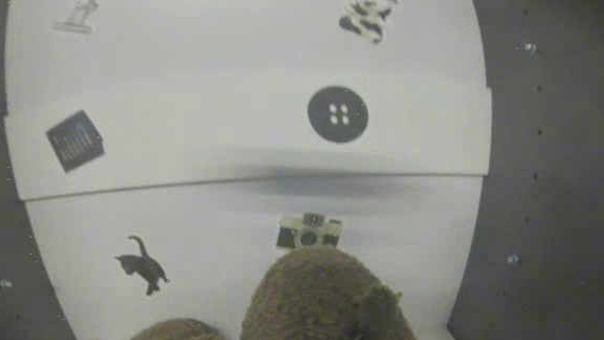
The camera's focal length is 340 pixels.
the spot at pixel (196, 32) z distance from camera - 20 cm
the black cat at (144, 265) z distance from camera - 22 cm
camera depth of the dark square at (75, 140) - 20 cm
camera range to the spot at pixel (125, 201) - 21 cm
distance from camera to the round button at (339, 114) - 22 cm
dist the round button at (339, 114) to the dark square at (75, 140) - 18 cm
